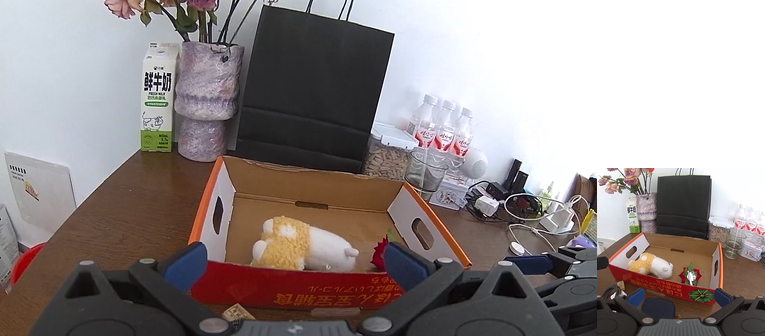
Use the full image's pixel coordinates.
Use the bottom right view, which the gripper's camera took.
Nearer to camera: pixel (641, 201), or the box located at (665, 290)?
box located at (665, 290)
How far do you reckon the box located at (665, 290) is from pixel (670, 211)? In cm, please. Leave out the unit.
37.1
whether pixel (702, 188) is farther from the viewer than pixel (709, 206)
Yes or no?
no
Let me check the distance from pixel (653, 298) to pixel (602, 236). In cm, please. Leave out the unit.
111.7
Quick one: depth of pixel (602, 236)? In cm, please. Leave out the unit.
94.3
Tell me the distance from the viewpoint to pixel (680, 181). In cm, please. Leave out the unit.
40.2
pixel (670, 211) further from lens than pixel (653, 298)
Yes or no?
yes
